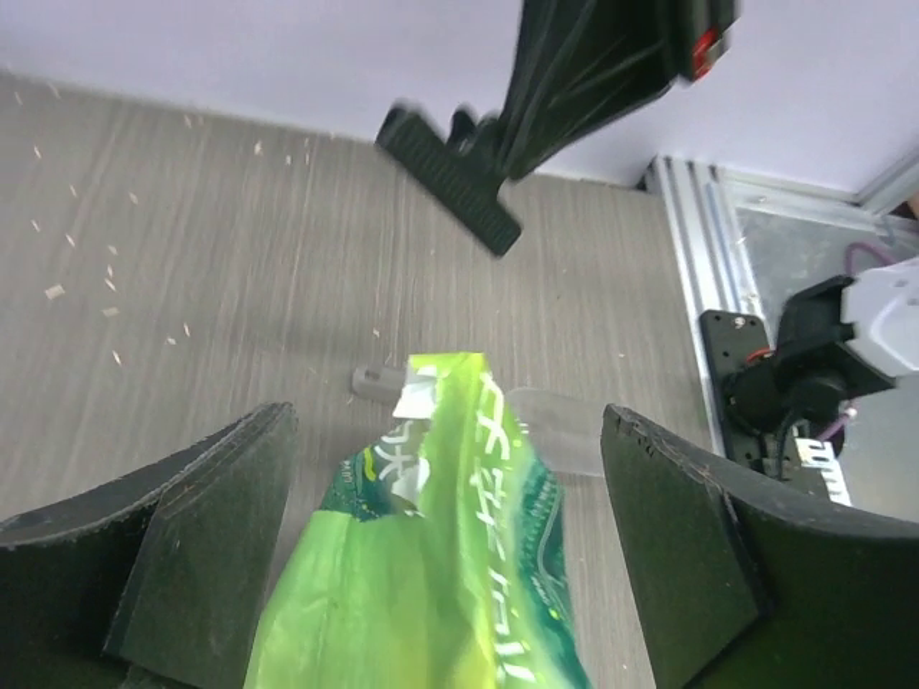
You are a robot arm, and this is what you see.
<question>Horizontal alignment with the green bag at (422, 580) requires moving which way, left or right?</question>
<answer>left</answer>
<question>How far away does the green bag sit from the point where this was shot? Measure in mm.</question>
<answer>about 223 mm</answer>
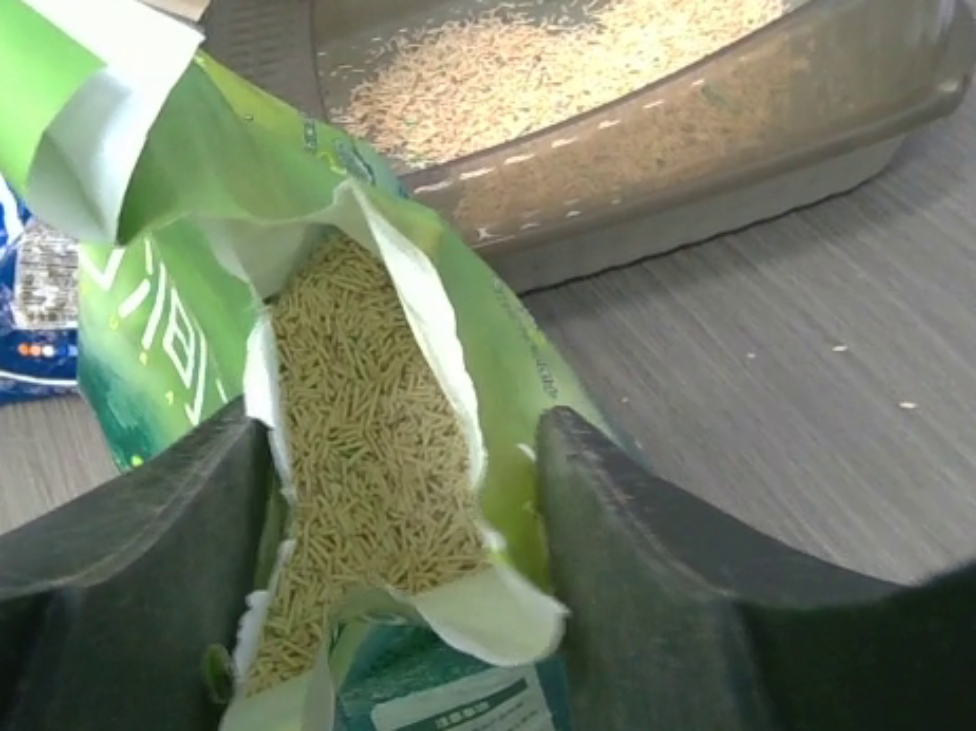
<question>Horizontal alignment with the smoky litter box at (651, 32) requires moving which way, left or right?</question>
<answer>right</answer>
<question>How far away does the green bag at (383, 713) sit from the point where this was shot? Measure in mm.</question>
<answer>about 210 mm</answer>
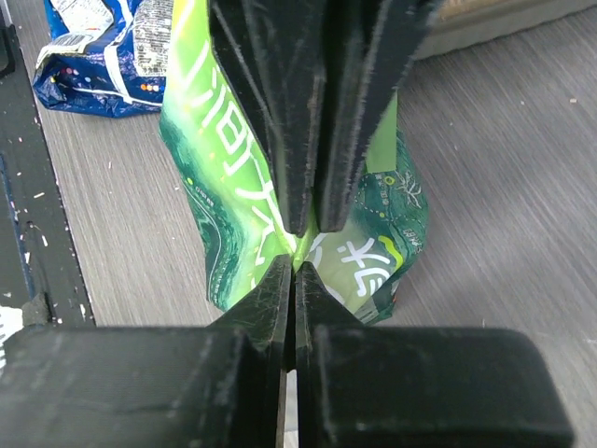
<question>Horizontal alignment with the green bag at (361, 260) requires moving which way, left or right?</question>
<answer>right</answer>
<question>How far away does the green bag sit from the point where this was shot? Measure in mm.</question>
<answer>about 167 mm</answer>
